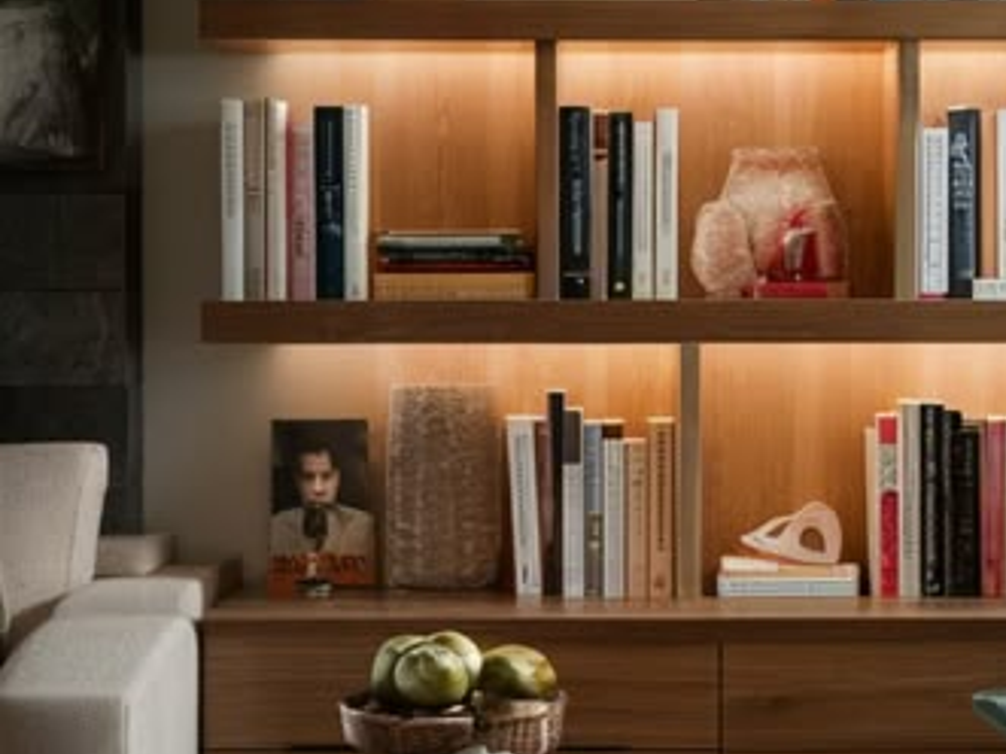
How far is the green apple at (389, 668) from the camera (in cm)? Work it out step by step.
Edge pixels: (409, 634), (373, 697)
Real size ~ 8.9 cm
Size in pixels = sqrt((409 - 373)**2 + (697 - 634)**2) = 73 px
Focal length ~ 2890 px
Distance = focal length * real size / size in pixels = 2890 * 8.9 / 73 = 352.3 cm
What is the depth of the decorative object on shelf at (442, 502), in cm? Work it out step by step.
Edge pixels: (446, 387), (440, 593)
Real size ~ 29.4 cm
Size in pixels = sqrt((446 - 440)**2 + (593 - 387)**2) = 206 px
Distance = focal length * real size / size in pixels = 2890 * 29.4 / 206 = 412.5 cm
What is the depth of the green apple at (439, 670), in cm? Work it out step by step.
Edge pixels: (392, 675), (476, 675)
Real size ~ 10.2 cm
Size in pixels = 476 - 392 = 84 px
Distance = focal length * real size / size in pixels = 2890 * 10.2 / 84 = 350.9 cm
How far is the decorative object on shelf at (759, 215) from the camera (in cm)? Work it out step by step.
Edge pixels: (692, 229), (842, 228)
Real size ~ 21.4 cm
Size in pixels = sqrt((842 - 692)**2 + (229 - 228)**2) = 150 px
Distance = focal length * real size / size in pixels = 2890 * 21.4 / 150 = 412.3 cm
